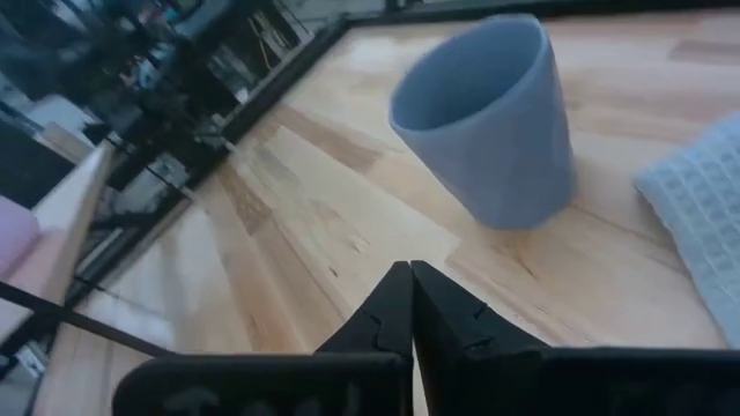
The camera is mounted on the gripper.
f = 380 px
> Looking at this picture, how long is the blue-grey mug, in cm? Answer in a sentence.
I'd guess 12.2 centimetres.
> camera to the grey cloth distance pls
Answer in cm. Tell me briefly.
Roughly 16.5 centimetres.
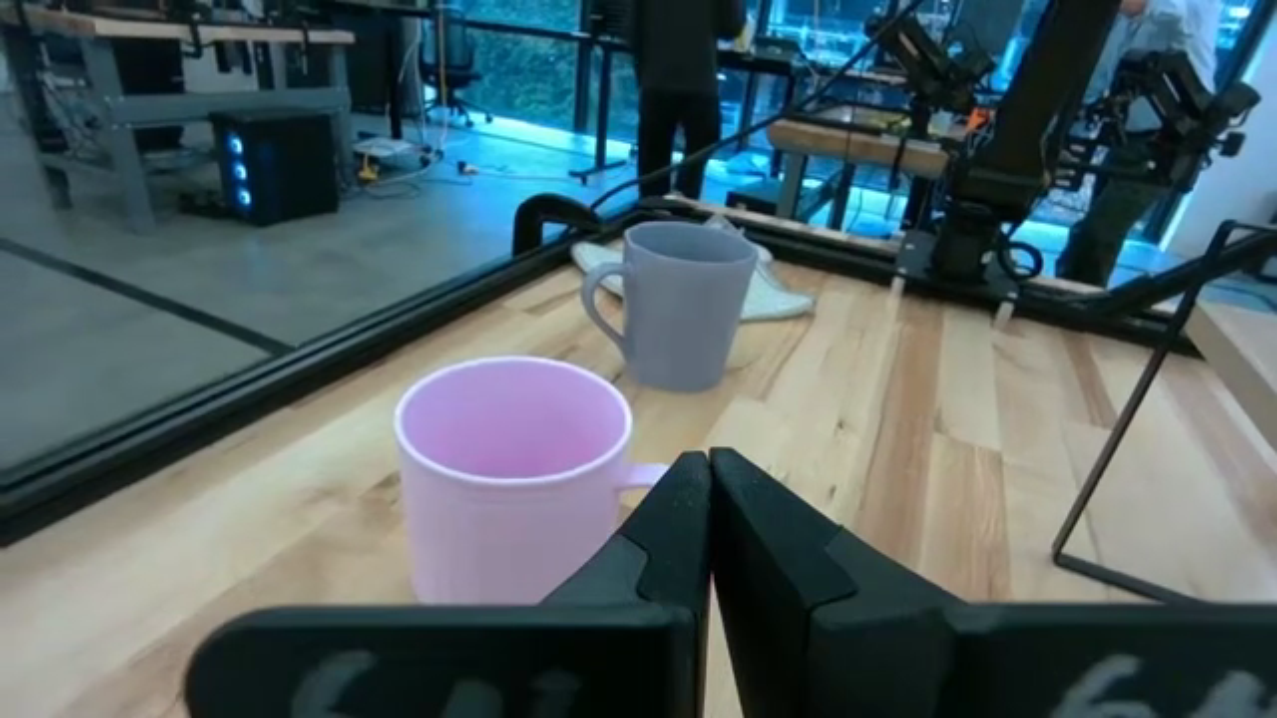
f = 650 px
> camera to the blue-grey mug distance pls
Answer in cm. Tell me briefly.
Roughly 40.7 centimetres.
